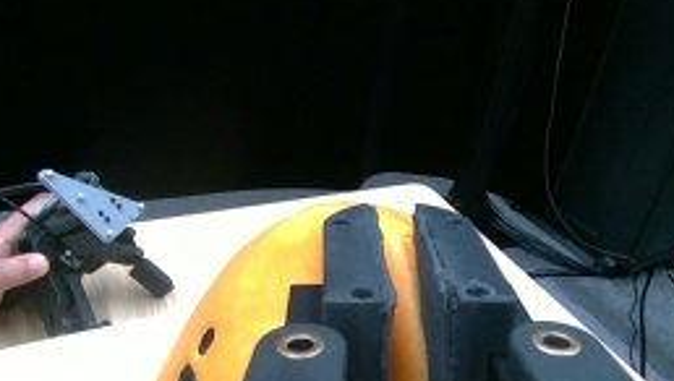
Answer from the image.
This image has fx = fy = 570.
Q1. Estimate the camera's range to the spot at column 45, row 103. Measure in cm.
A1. 148 cm

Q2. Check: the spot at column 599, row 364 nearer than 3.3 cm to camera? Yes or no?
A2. no

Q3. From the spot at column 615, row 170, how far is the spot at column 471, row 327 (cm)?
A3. 178 cm

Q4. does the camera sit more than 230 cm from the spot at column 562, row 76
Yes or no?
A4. no

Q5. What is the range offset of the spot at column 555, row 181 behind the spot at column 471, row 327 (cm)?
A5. 176 cm

